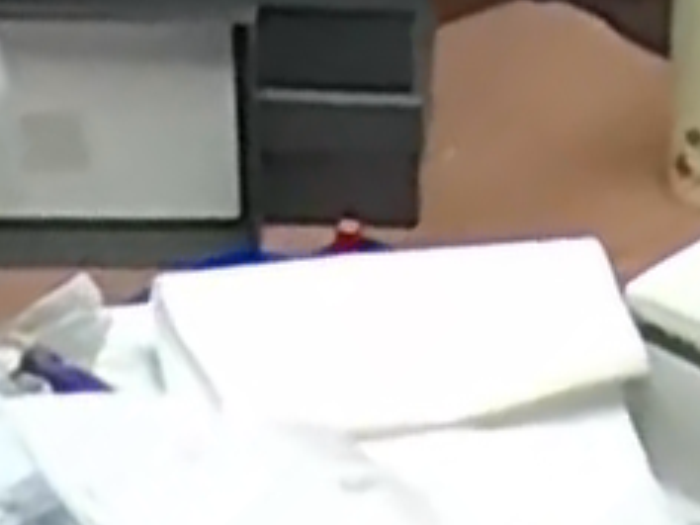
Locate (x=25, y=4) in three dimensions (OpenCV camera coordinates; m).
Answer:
(-0.187, -0.150, 1.217)

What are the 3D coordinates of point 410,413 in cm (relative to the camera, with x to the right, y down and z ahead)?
(3.1, 7.6, 101.7)

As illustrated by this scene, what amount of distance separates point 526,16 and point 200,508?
2.525 feet

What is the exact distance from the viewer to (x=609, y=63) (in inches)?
55.76

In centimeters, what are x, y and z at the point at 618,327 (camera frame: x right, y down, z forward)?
(13.5, 3.3, 100.9)

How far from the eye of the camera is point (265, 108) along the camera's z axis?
122.9cm

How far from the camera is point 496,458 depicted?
3.251 ft

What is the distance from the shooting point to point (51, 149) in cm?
124.3

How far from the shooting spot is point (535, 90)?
58.14 inches

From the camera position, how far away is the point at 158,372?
0.968 meters

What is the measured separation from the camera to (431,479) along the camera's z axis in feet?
3.222

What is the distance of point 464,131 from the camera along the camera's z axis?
1529 millimetres

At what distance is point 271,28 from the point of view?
3.965ft
